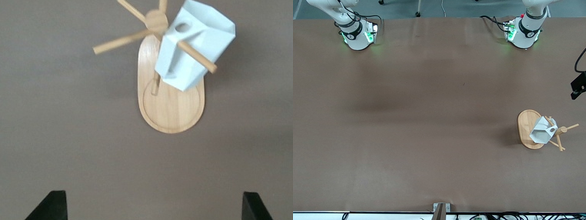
the cup @ <214, 35> L/R ... Right.
EE vertical move in image to aim at the cup @ <214, 35> ... Up.
